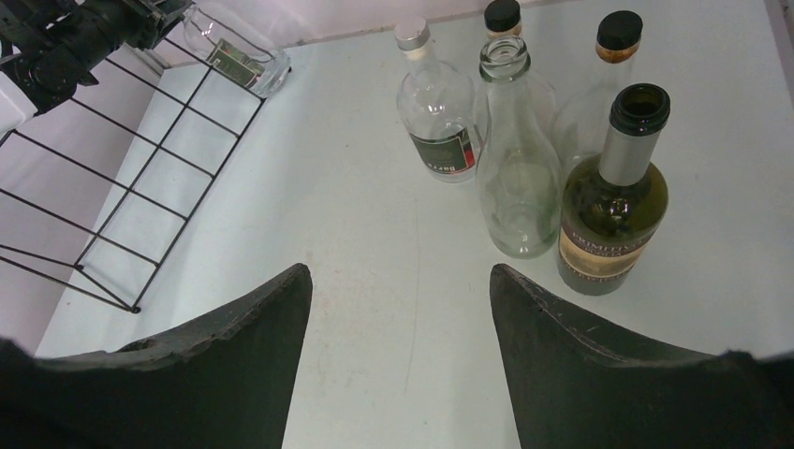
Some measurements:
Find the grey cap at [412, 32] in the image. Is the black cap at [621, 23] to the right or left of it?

right

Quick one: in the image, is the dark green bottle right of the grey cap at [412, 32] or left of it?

right

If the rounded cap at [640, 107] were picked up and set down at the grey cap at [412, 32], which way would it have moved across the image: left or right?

left

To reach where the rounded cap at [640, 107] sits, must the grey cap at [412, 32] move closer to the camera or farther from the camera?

closer

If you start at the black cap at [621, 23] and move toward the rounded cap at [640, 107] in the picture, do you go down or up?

down

